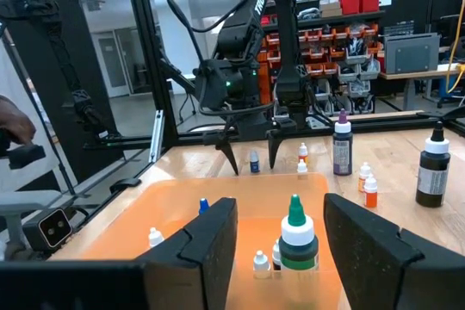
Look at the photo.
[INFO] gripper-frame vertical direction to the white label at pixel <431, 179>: down
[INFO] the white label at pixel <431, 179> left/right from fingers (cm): right by 23
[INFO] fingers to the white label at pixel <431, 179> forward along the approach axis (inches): 10
